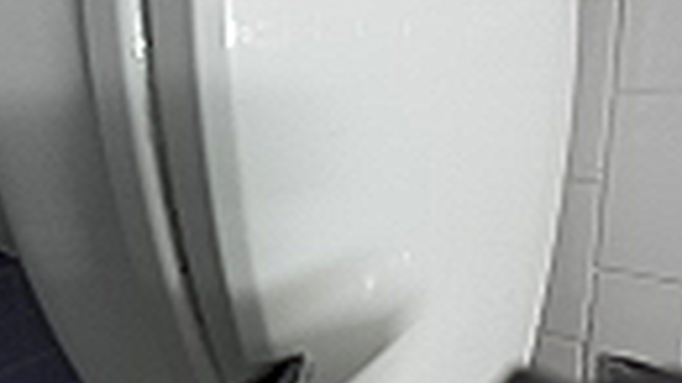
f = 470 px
How far does the surface at (x=118, y=275) lie from the point of view of this shot? Give it in cm. -> around 13.2 centimetres
What distance is the surface at (x=107, y=233) from the camera at? Give it in cm. -> around 12.8 centimetres
What's the spatial distance between the surface at (x=118, y=275) and the surface at (x=160, y=259)? Give it in cm. -> around 2.5 centimetres
Please give distance of the surface at (x=107, y=233) from the surface at (x=259, y=60). Give it in cm. -> around 6.3 centimetres
Let me know the depth of the surface at (x=233, y=144). Give it in cm. -> around 10.6 centimetres
If I drew a straight line from the surface at (x=259, y=333) to the surface at (x=233, y=144), how long would it be? Give it in cm. -> around 4.9 centimetres
Estimate the camera's range to the surface at (x=212, y=228). Give it in cm. -> around 10.9 centimetres
How far away from the viewer does the surface at (x=259, y=333) sit? Give it in cm. -> around 12.1 centimetres
